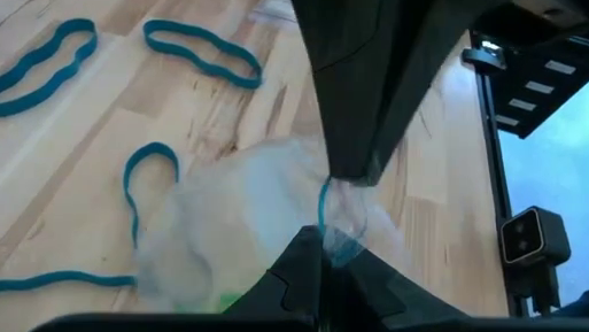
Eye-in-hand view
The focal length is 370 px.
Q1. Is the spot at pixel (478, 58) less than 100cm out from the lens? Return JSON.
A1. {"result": true}

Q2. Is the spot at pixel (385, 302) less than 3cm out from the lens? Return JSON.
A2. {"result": false}

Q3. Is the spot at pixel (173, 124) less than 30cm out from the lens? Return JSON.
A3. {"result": false}

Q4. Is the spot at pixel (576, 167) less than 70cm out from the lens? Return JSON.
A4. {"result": false}

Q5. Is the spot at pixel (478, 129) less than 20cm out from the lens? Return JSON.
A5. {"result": false}

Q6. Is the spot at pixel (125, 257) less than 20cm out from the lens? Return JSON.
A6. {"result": false}

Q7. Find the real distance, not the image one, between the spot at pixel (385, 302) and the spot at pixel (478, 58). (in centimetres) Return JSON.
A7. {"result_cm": 57.9}

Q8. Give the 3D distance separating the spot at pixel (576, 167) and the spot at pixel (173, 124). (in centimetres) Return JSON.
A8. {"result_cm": 185.9}

